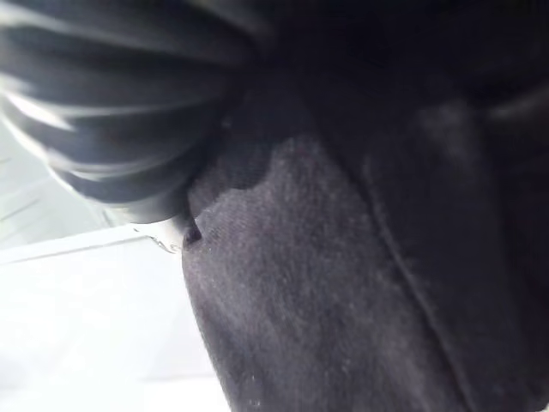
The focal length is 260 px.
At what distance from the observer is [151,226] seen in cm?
8.2

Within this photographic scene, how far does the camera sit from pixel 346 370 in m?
0.062

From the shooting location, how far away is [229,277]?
6.6 centimetres

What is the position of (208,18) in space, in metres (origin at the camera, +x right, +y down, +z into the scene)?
(-0.011, -0.038, 0.051)

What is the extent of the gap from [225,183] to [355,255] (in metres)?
0.037

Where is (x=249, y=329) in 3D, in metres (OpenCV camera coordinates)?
(-0.005, 0.029, 0.065)

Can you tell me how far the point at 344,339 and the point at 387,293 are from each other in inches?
0.62

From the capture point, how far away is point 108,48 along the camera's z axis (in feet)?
0.151

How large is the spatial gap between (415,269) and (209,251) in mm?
49

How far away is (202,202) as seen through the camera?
0.069m

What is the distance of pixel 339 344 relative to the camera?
64 mm

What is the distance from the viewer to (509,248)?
55 millimetres

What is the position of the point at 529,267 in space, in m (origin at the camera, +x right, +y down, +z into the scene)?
(0.054, 0.011, 0.052)

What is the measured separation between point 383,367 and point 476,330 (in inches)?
0.83

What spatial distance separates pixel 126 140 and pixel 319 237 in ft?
0.167

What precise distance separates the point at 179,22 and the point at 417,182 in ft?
0.191

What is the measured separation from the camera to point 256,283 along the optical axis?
0.066 meters

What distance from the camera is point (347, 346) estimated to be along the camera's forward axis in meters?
0.064
